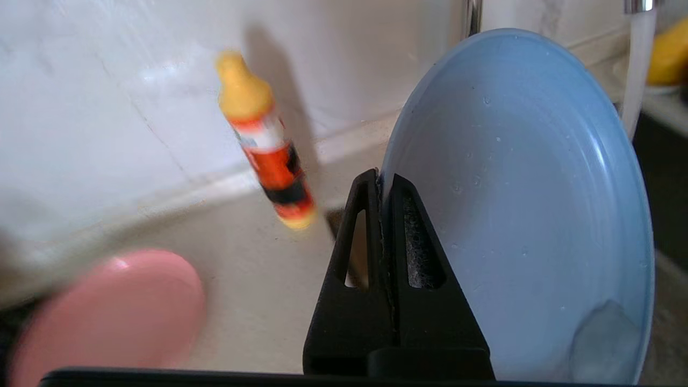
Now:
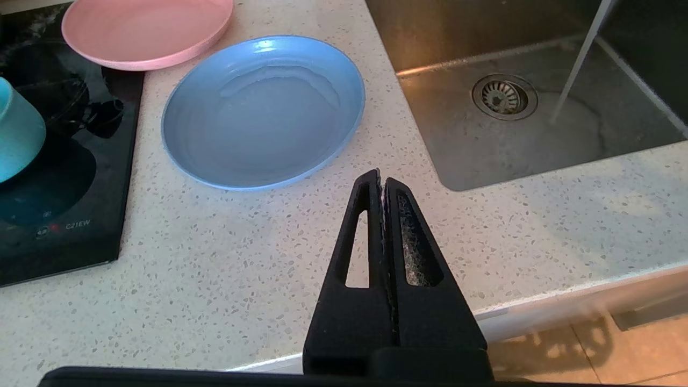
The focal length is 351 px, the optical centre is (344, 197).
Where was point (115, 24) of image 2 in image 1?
[92, 322]
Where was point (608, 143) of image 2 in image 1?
[650, 339]
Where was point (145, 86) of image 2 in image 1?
out of view
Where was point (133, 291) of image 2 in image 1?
out of view
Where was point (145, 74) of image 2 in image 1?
out of view
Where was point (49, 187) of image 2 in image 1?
out of view
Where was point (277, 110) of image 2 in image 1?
out of view
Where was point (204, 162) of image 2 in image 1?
out of view
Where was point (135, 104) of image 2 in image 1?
out of view
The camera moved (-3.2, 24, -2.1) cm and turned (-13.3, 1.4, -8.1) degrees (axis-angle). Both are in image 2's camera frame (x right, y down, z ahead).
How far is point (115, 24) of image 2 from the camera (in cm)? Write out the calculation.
Match in image 1: (92, 322)
Lens distortion: small
With the camera's turn undone = (92, 322) rotated by (13.3, -1.4, 8.1) degrees = (81, 202)
Parallax in y = 202 - 24 = 178 px
Pixels from centre = 202 - 197 = 5 px
Depth = (focal length · move down - pixels from centre · move ahead) / parallax = (351 · 24 - 5 · (-2.1)) / 178 = (8424 - (-10.5)) / 178 = 8434.5 / 178 = 47.4 cm
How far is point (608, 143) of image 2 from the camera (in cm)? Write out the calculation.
Match in image 1: (650, 339)
Lens distortion: small
With the camera's turn undone = (650, 339) rotated by (13.3, -1.4, 8.1) degrees = (598, 286)
Parallax in y = 286 - 143 = 143 px
Pixels from centre = 286 - 197 = 89 px
Depth = (focal length · move down - pixels from centre · move ahead) / parallax = (351 · 24 - 89 · (-2.1)) / 143 = (8424 - (-186.9)) / 143 = 8610.9 / 143 = 60.2 cm
